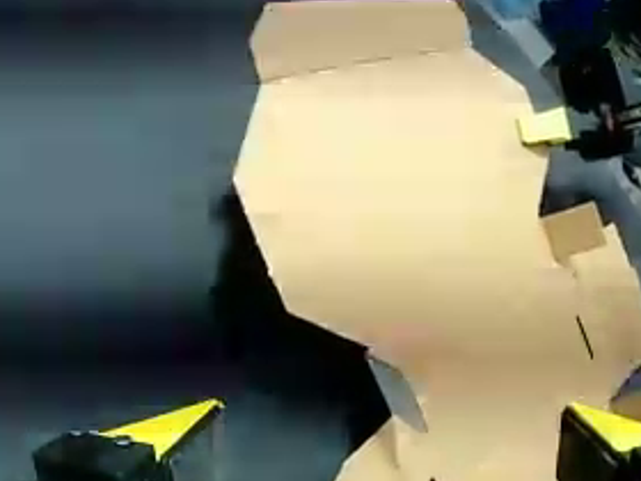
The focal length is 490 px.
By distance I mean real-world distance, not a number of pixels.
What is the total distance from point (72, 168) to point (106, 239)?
1.98 inches

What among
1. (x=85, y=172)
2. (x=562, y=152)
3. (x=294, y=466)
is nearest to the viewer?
(x=294, y=466)

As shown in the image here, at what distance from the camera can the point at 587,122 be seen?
1.118 feet

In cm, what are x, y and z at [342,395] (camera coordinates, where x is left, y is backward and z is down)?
(-1.1, -26.6, 8.8)

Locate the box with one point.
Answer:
(415, 207)

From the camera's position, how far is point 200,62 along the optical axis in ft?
1.132

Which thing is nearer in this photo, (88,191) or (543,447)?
(88,191)

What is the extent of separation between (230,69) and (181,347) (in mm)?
221

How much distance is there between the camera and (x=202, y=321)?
0.250 metres

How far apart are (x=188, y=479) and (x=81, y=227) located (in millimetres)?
189

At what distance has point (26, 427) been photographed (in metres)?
0.178

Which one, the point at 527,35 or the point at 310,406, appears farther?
the point at 527,35

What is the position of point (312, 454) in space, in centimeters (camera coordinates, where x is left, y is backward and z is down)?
(0.7, -24.0, 11.3)

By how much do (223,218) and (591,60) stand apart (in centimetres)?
34.8

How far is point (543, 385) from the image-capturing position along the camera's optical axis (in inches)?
12.57

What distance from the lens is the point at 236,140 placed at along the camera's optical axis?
1.064 ft

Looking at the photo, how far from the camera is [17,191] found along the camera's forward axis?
22.9 centimetres

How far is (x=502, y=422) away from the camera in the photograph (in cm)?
29.3
